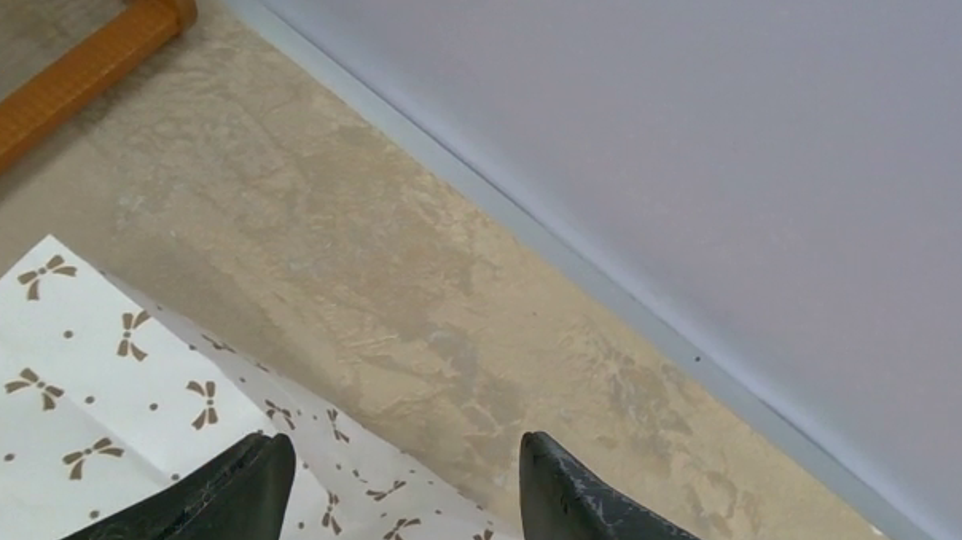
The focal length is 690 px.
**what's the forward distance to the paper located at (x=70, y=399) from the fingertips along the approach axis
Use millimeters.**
58 millimeters

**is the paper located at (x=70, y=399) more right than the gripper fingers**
no

